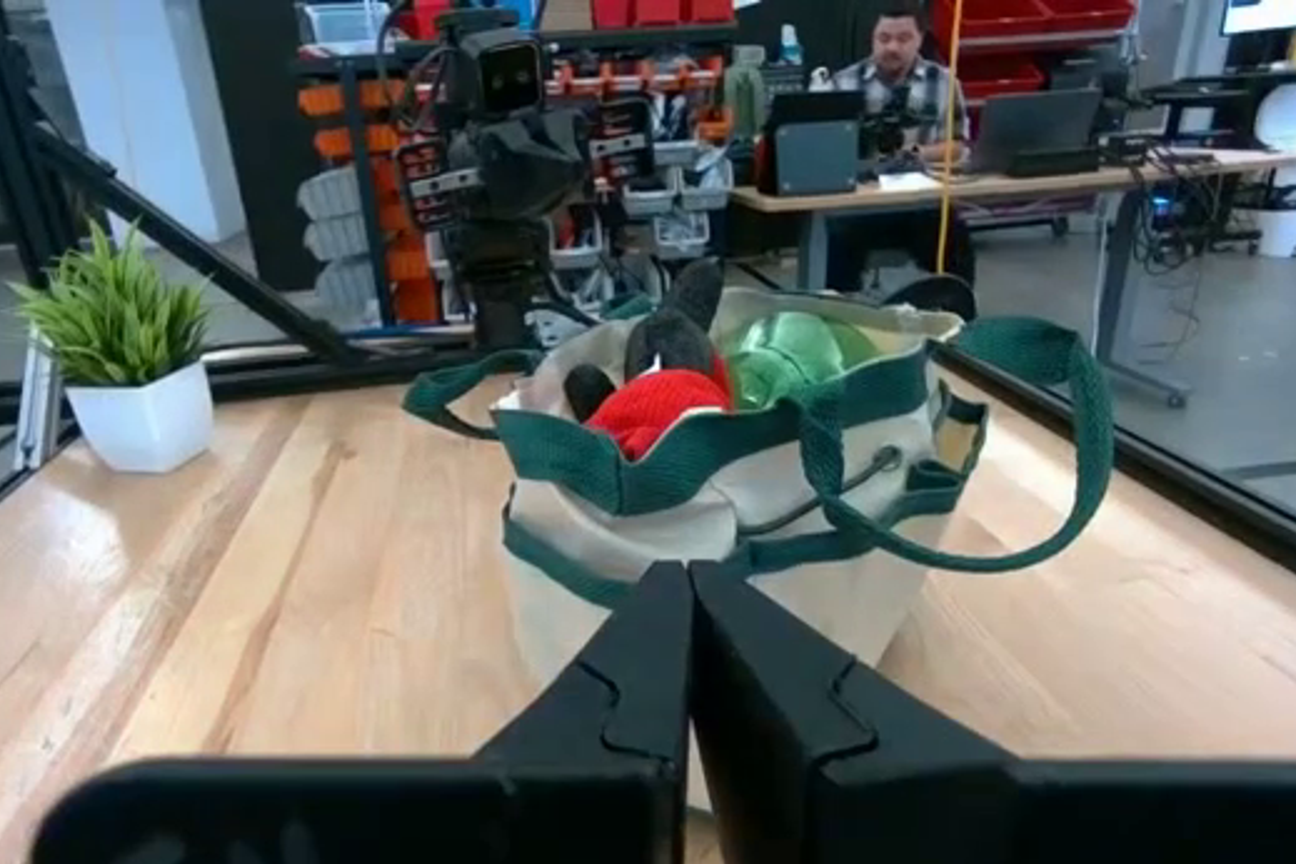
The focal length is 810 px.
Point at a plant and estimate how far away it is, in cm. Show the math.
Position in the image: (118, 320)
Opposite edges: (69, 253), (163, 373)
Size in the image = √((163 − 69)² + (373 − 253)²) = 152 px
True size ≈ 9.6 cm
Distance = focal length × true size ÷ size in the image = 810 × 9.6 ÷ 152 = 51.2 cm
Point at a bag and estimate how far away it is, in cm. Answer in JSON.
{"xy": [795, 485], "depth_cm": 22.0}
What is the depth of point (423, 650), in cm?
37.0
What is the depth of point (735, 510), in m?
0.218
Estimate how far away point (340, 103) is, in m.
2.670
